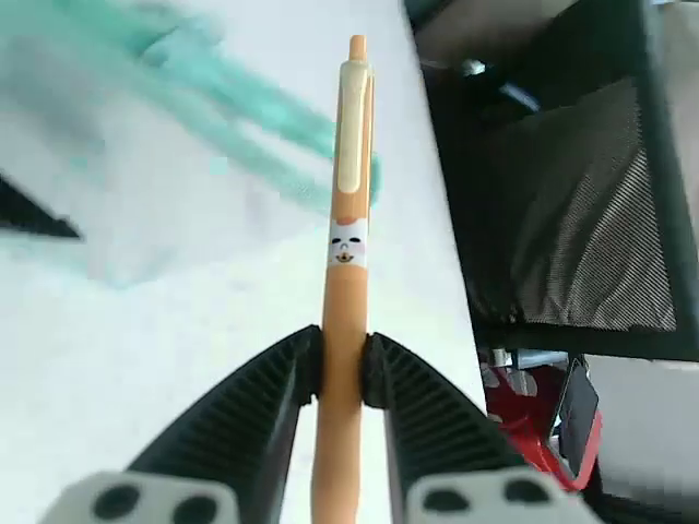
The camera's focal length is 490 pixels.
Question: In terms of depth, which comes first from the camera: pixel (204, 455) or the pen at (346, 197)? Reply in plain English.
Answer: It's pixel (204, 455).

Question: Find the depth of pixel (382, 57). Report lengths in millimetres. Roughly is fine. Reply in plain English.
Answer: It's roughly 509 mm from the lens.

Question: Looking at this photo, would you say pixel (589, 129) is nearer to the camera than pixel (235, 462)? Answer yes or no.
Answer: no

Question: When you look at this photo, can you tell me which of the two, pixel (679, 436) or pixel (582, 151), is positioned farther away from the camera that took it? Reply in plain English.
Answer: Pixel (679, 436).

Question: Could you check if pixel (251, 157) is closer to the camera than 900 mm? Answer yes or no.
Answer: yes

Question: How long would a straight line from pixel (679, 436) to the pen at (346, 197) be in millimetres? Roughly is fine. Reply in plain English.
Answer: Roughly 2232 mm in a straight line.

